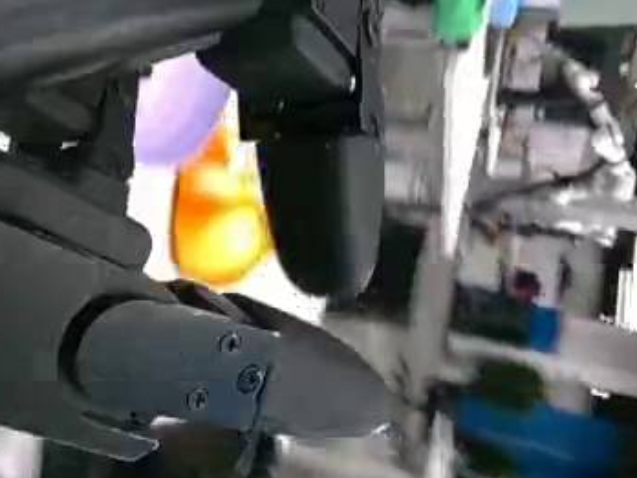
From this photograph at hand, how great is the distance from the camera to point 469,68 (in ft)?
4.537

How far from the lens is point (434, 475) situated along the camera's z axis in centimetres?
285.9

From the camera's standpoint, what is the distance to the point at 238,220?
0.438 meters

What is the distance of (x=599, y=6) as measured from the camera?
144.9cm

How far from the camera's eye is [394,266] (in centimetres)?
277.4

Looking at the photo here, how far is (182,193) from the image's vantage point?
1.446 ft

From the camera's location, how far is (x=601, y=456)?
15.638ft

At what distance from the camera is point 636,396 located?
474.9cm

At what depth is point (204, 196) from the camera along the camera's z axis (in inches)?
17.36
